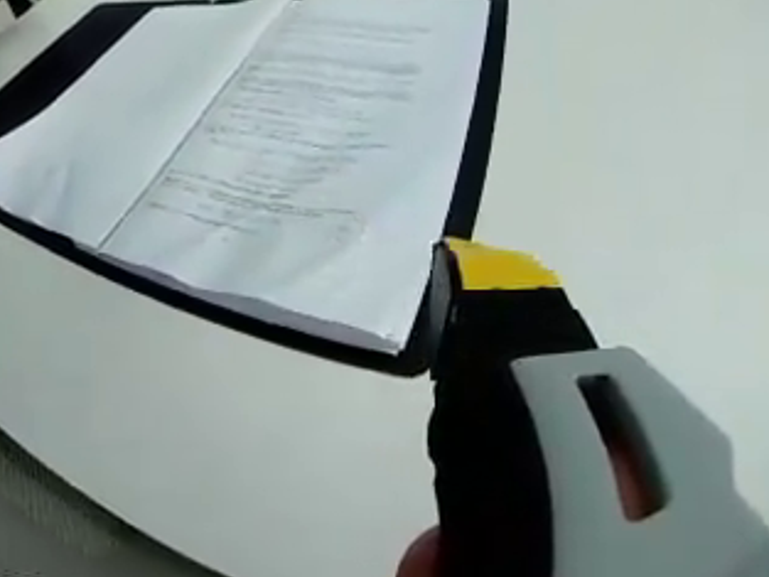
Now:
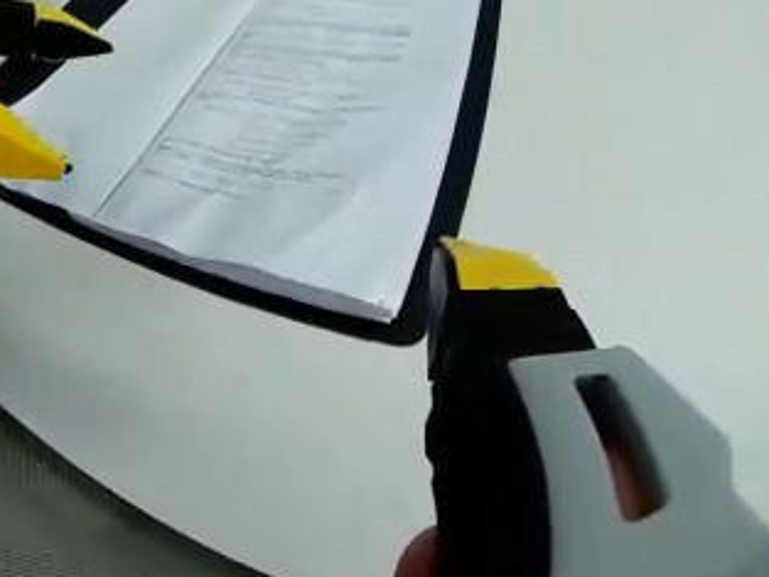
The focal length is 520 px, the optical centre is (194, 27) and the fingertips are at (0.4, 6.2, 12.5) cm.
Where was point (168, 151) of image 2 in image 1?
[175, 183]
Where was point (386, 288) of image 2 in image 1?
[394, 322]
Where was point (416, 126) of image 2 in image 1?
[422, 164]
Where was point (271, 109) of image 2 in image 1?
[279, 144]
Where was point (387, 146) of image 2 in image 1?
[394, 184]
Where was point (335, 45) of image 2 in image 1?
[343, 81]
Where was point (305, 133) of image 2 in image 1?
[314, 169]
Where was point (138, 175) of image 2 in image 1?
[144, 207]
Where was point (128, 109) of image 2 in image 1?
[134, 140]
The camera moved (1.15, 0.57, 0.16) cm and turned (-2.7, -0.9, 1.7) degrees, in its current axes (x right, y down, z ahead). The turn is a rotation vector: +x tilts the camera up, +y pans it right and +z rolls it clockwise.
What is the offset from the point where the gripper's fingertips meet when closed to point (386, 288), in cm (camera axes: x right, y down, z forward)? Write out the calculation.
In image 1: (394, 322)
Lens distortion: too large to triangulate
Estimated depth ~ 19.3 cm
Right of the camera ~ 8.3 cm
Down from the camera ~ 11.3 cm
Offset = (right, down, depth) - fingertips = (8.3, 11.3, 19.3) - (0.4, 6.2, 12.5) = (7.9, 5.1, 6.8) cm
If I closed now, would that point be between the fingertips? no
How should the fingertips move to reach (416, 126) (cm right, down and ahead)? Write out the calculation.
In image 1: (422, 164)
Lens distortion: too large to triangulate
Estimated depth ~ 26.2 cm
Right of the camera ~ 12.1 cm
Down from the camera ~ 5.4 cm
Offset = (right, down, depth) - fingertips = (12.1, 5.4, 26.2) - (0.4, 6.2, 12.5) = (11.7, -0.8, 13.7) cm
If I closed now, would that point be between the fingertips? no
